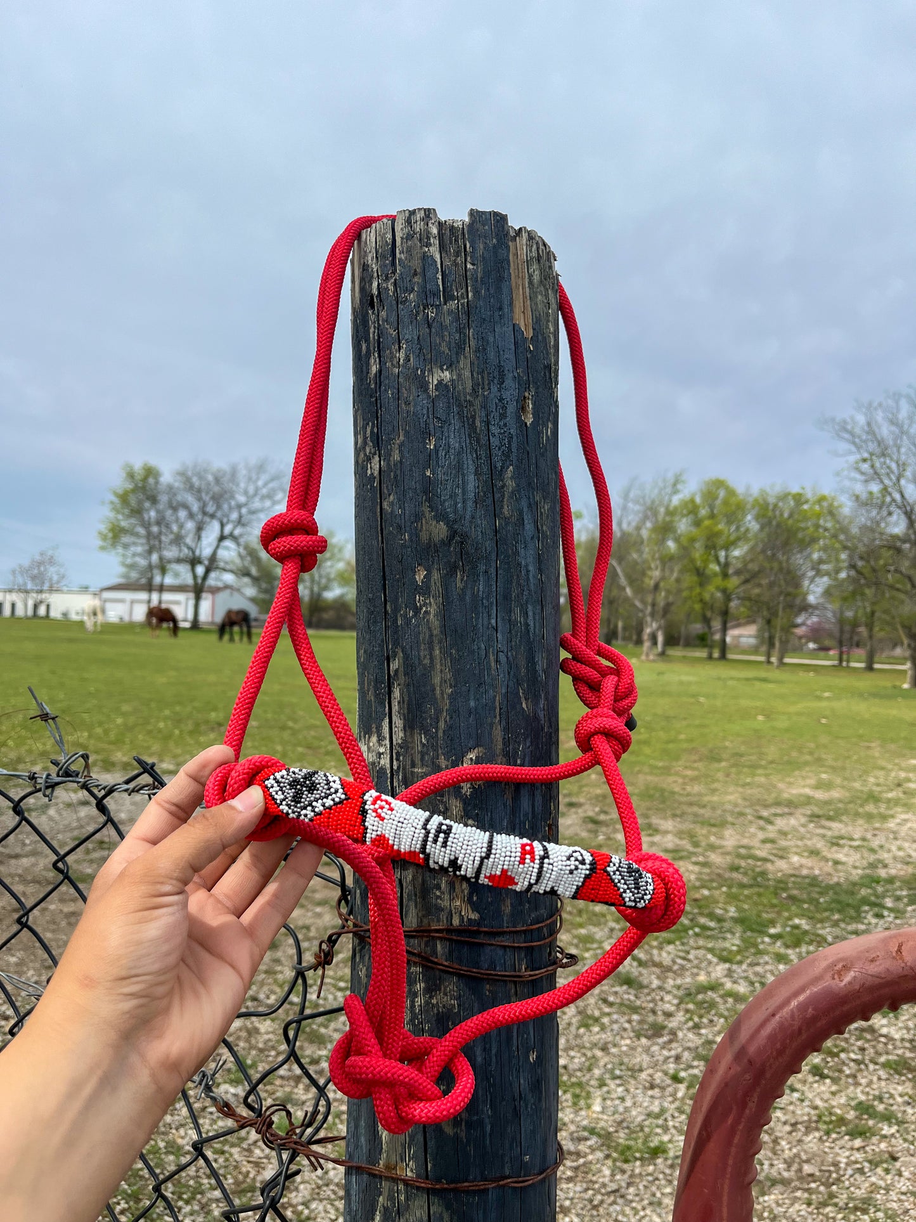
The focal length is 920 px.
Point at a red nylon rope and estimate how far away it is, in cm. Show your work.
Location: (595, 737)
Edges: (390, 217), (456, 1111)
Span in pixels = √((456 - 390)² + (1111 - 217)²) = 896 px
True span ≈ 48.0 cm
Distance from the camera = focal length × true span / span in pixels = 920 × 48.0 / 896 = 49.3 cm
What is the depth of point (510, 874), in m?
0.484
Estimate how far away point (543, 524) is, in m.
0.496
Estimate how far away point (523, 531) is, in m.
0.493
